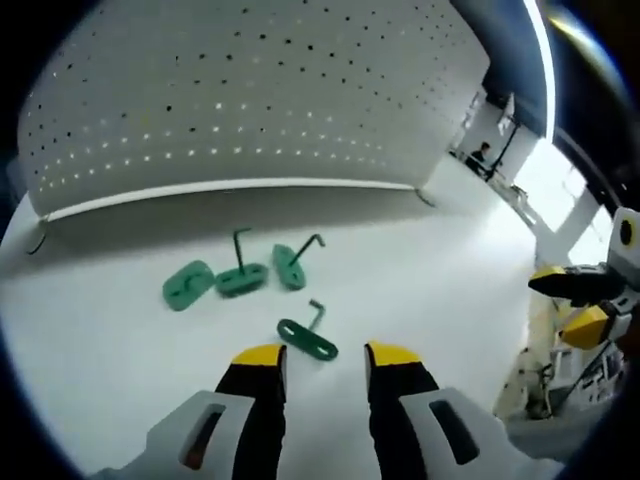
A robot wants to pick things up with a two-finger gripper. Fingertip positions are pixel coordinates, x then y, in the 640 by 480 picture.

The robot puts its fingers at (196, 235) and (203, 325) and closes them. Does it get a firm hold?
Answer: No

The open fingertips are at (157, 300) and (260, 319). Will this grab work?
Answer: No

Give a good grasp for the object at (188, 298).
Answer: [[166, 269], [269, 252]]

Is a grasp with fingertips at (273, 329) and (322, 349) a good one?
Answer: No

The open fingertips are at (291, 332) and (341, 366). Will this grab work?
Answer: No

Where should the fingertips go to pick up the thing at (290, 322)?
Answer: [[294, 360], [313, 328]]

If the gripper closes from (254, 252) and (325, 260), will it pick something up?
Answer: Yes

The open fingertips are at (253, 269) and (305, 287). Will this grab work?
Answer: No

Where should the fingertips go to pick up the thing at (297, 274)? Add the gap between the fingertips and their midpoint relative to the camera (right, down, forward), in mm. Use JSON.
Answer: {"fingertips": [[263, 249], [311, 267]], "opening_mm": 45, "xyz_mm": [-31, 12, 184]}

